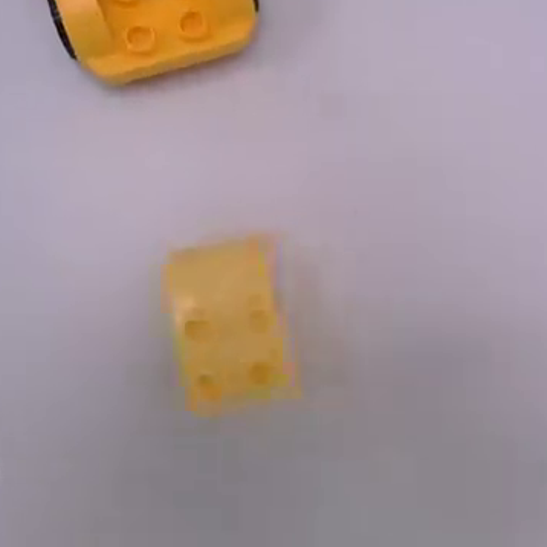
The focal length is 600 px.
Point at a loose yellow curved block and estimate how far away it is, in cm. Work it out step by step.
Location: (228, 324)
Edge pixels: (213, 245), (245, 404)
Span in pixels = √((245 − 213)² + (404 − 245)²) = 162 px
Actual span ≈ 4.8 cm
Depth = focal length × actual span ÷ span in pixels = 600 × 4.8 ÷ 162 = 17.8 cm
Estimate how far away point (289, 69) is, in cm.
20.0
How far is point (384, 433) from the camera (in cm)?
19.4
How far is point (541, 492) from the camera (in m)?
0.20
